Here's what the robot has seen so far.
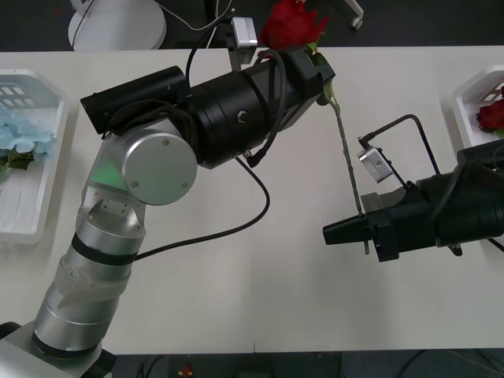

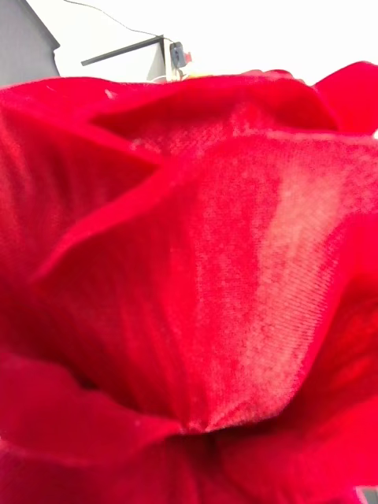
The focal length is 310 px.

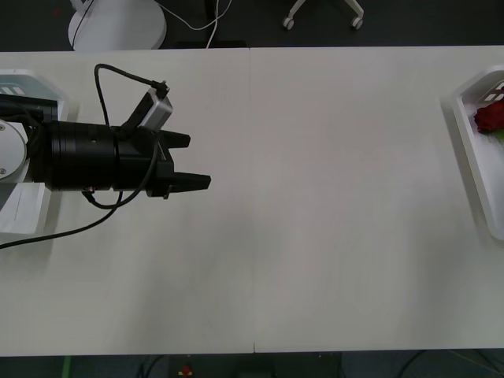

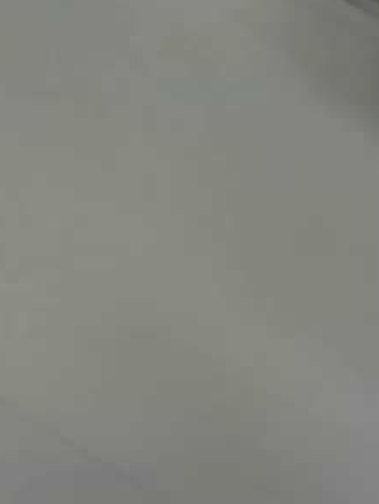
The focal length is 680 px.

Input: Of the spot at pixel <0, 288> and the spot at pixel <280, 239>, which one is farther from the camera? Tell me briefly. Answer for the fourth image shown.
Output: the spot at pixel <280, 239>
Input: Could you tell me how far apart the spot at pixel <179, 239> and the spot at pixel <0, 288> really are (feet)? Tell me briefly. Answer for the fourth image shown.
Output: Roughly 0.4 ft.
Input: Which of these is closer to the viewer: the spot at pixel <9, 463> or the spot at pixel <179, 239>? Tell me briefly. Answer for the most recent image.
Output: The nearer one is the spot at pixel <9, 463>.
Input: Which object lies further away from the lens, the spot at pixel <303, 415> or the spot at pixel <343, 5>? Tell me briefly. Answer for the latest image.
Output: The spot at pixel <343, 5> is further away.
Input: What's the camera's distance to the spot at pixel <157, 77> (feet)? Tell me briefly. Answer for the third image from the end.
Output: Maybe 7.4 ft.
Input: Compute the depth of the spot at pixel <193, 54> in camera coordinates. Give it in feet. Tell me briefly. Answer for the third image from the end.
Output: It's roughly 6.9 ft from the lens.
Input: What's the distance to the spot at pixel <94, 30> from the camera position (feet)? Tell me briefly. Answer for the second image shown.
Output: Looks like 6.3 ft.
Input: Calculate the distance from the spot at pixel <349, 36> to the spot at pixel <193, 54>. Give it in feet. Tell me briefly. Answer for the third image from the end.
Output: Best guess: 3.4 ft.
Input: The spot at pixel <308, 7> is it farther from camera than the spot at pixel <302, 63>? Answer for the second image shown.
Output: no
